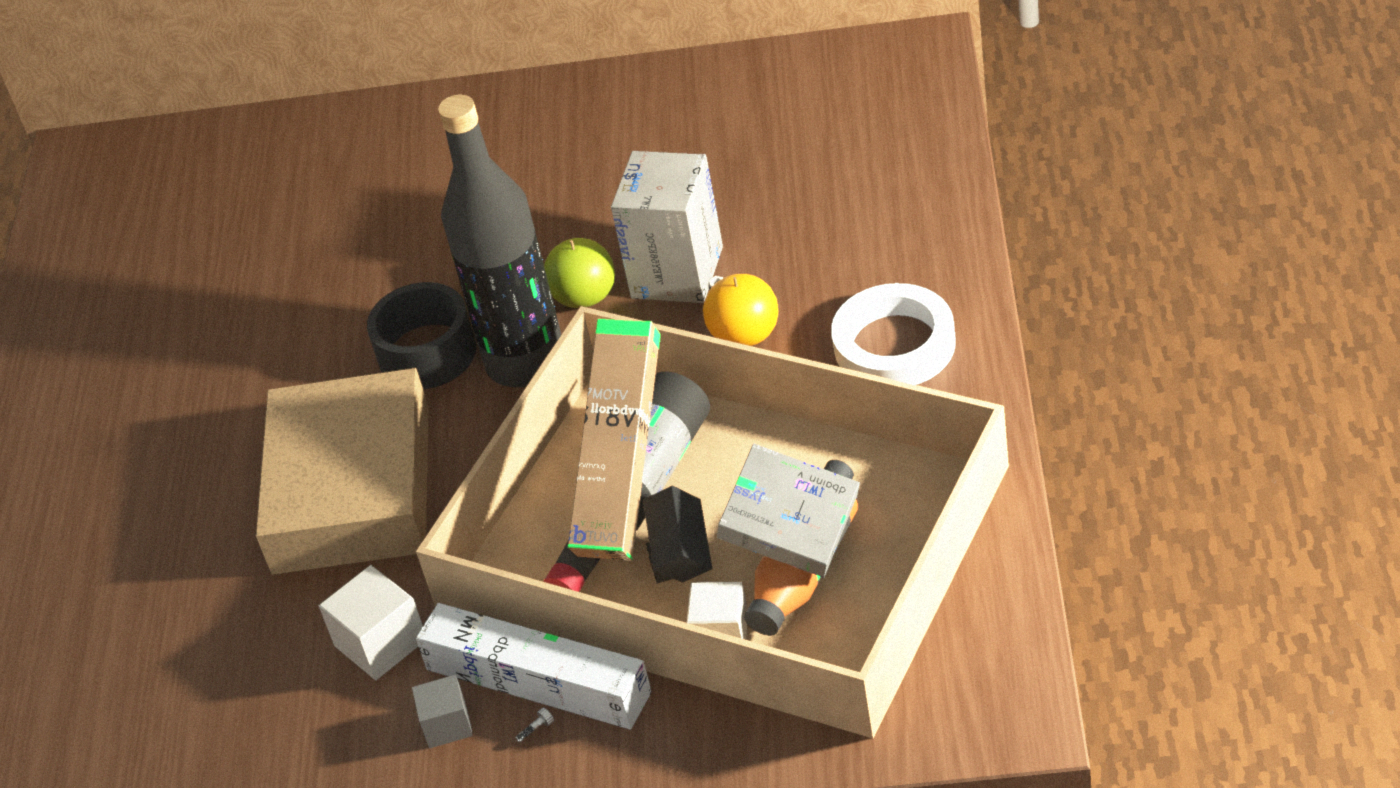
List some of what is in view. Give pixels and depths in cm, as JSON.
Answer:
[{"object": "bottle", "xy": [495, 254], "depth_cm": 217.2}]

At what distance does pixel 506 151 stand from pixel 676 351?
407 millimetres

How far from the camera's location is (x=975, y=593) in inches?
80.75

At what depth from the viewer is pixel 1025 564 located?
6.773 ft

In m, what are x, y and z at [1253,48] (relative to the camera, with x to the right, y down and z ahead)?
(0.798, -0.498, 3.628)

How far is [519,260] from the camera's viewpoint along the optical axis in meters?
2.189

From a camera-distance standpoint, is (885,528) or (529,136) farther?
(529,136)

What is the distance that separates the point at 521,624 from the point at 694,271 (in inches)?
15.88

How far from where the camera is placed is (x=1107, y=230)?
134.23 inches

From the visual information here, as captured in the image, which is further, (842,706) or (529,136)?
(529,136)

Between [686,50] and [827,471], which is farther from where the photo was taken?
[686,50]

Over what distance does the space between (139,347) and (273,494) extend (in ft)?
1.035

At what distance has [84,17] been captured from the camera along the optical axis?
2.555 metres

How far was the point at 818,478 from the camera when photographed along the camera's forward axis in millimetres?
2039

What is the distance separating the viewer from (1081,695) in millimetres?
2885

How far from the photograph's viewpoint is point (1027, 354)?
10.729ft

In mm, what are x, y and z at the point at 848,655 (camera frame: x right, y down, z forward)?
(119, 210, 2022)

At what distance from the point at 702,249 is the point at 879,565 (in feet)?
1.270
